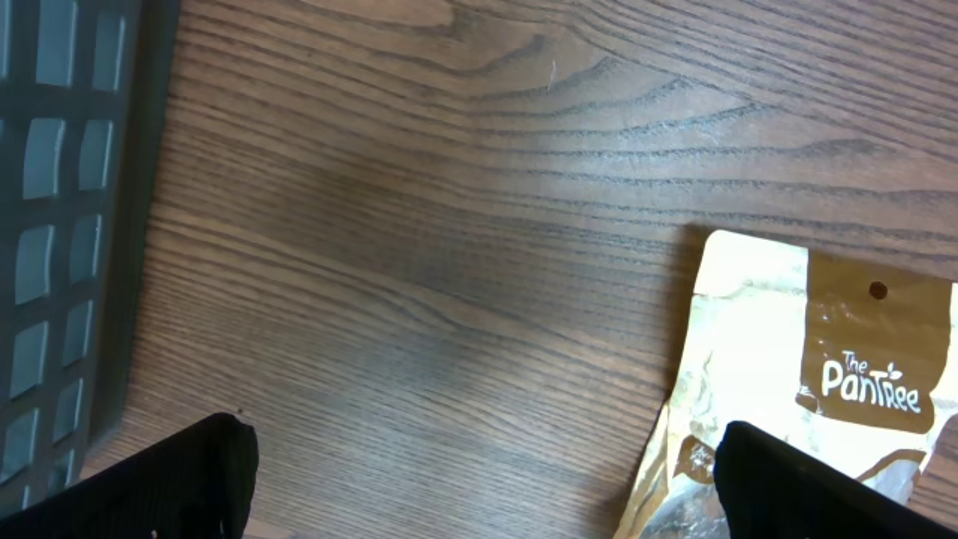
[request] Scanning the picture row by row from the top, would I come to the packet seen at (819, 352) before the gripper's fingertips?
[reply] Yes.
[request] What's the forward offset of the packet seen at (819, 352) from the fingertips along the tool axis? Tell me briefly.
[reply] 87 mm.
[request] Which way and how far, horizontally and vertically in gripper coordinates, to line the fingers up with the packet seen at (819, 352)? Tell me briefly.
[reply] Go 135 mm to the right and 41 mm down.
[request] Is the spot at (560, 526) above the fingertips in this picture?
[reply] No.
